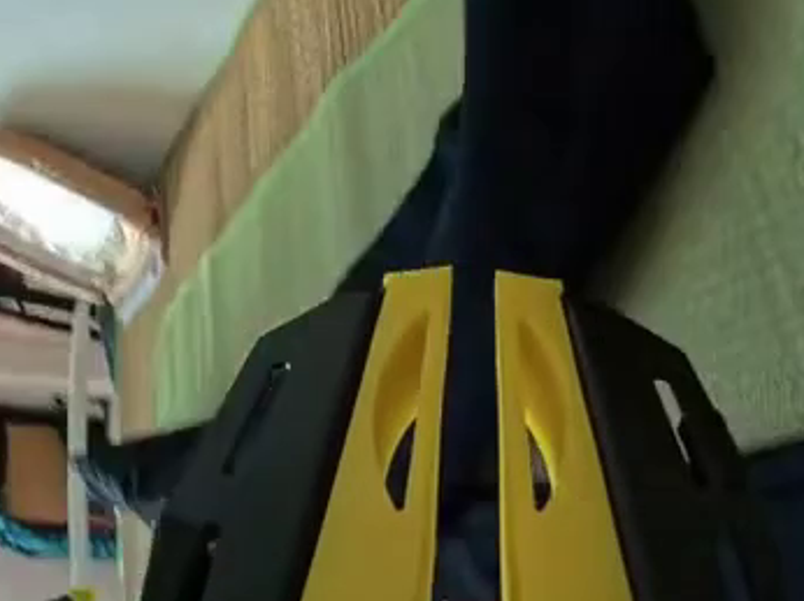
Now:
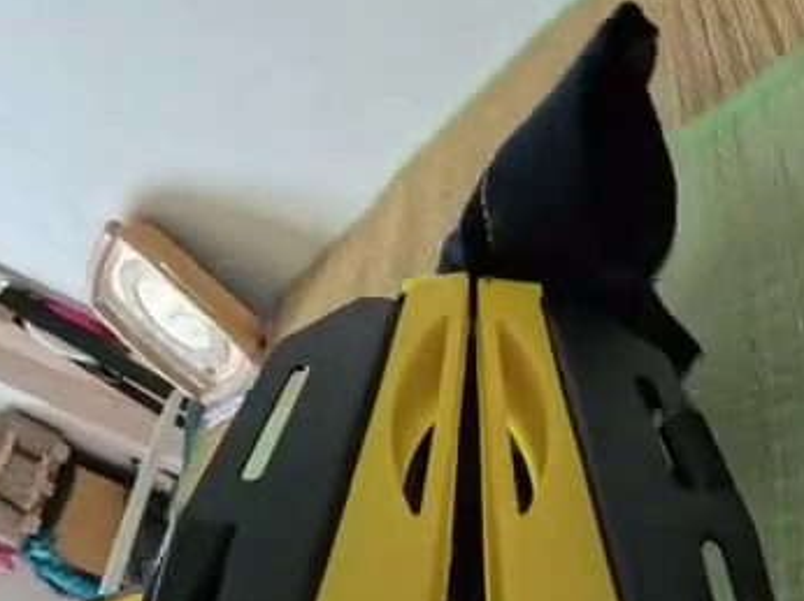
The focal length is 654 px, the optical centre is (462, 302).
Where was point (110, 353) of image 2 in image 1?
[5, 287]
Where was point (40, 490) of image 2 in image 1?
out of view
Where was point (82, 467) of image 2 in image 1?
[10, 422]
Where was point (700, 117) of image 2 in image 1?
out of view
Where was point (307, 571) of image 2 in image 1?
on the gripper
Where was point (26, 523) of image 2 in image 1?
out of view
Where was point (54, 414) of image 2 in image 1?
out of view
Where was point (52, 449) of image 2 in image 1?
out of view
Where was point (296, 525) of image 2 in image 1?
on the gripper
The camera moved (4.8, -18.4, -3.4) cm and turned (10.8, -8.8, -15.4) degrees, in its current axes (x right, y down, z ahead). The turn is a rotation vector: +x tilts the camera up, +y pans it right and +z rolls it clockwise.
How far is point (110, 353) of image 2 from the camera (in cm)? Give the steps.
Same point in image 1: (5, 287)
Lens distortion: too large to triangulate
Depth by eye ≈ 143.8 cm
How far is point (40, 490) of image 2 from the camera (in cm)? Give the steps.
Same point in image 1: out of view, so can't triangulate
Depth by eye ≈ 187.9 cm
